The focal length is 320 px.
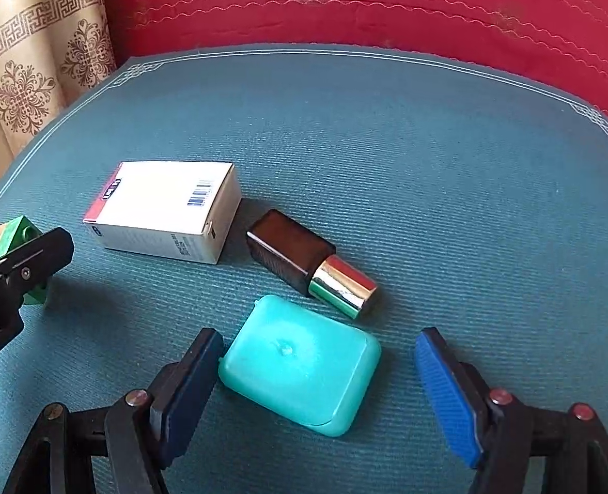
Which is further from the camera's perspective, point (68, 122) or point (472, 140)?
point (68, 122)

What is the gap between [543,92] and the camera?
0.300m

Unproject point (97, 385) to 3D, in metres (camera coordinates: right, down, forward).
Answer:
(-0.087, 0.057, 0.103)

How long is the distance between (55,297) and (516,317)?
8.98 inches

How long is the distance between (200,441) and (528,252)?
0.174 m

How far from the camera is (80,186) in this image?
18.8 cm

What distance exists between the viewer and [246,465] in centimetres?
8.7

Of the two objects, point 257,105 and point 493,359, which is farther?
point 257,105

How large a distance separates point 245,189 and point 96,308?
101 mm

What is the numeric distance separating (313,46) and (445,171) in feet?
0.955

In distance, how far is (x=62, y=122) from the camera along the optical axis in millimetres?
277

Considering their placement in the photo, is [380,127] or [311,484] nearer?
[311,484]

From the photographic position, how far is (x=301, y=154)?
19.3 centimetres

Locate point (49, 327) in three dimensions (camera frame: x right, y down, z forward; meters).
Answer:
(-0.129, 0.040, 0.118)

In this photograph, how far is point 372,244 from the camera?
0.145 metres

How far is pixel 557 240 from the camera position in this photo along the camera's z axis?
142 millimetres

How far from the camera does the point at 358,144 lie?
0.198m

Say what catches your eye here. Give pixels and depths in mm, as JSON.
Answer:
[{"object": "white box", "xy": [166, 209], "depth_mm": 130}, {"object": "shiny cap", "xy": [344, 285], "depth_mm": 114}, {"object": "teal square case", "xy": [301, 365], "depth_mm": 95}]
